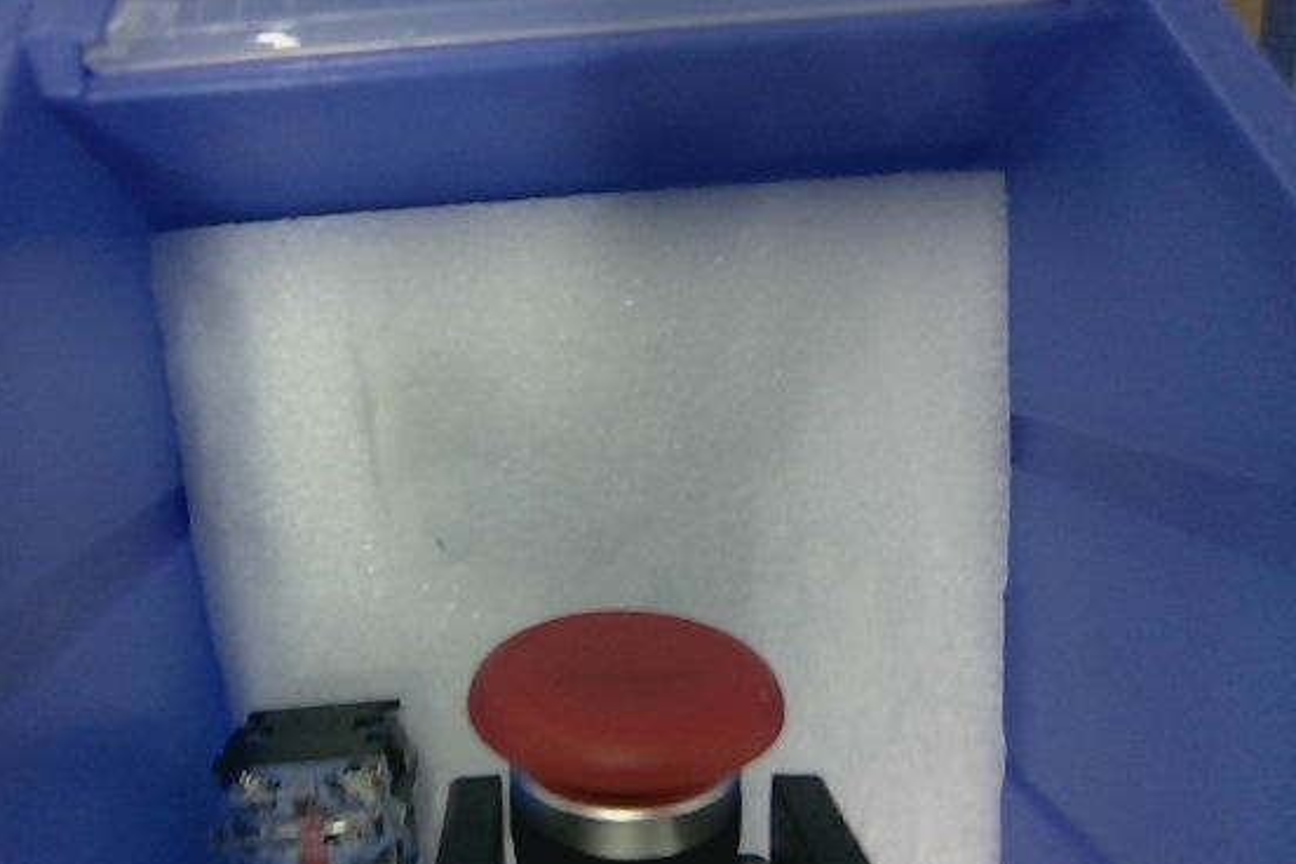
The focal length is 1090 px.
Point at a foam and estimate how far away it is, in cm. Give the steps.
Position in the image: (475, 423)
Edge pixels: (196, 538), (1003, 538)
Size in the image = 1003 - 196 = 807 px
True size: about 17.1 cm
Distance from the camera = focal length * true size / size in the image = 1090 * 17.1 / 807 = 23.1 cm
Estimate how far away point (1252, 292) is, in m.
0.156
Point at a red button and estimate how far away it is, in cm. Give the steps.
Position in the image: (621, 707)
Edge pixels: (470, 709), (783, 709)
Size in the image = 783 - 470 = 313 px
True size: about 4.2 cm
Distance from the camera = focal length * true size / size in the image = 1090 * 4.2 / 313 = 14.6 cm
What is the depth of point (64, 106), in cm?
17.2
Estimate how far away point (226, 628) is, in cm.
22.7
